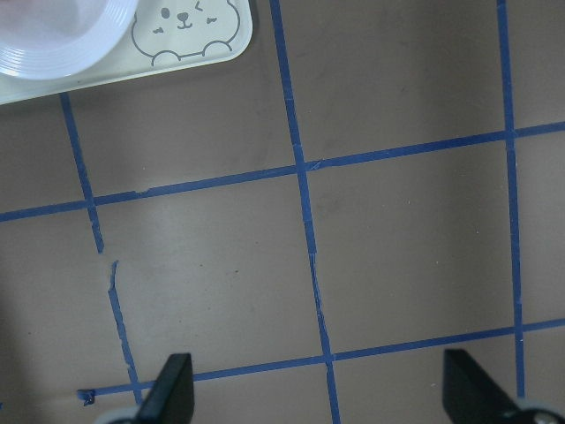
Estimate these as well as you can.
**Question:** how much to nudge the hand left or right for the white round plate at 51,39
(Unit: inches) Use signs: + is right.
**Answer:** -10.2

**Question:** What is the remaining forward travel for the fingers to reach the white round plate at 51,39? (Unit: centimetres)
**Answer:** 29.1

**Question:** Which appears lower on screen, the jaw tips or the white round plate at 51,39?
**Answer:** the jaw tips

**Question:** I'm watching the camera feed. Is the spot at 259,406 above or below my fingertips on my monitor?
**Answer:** below

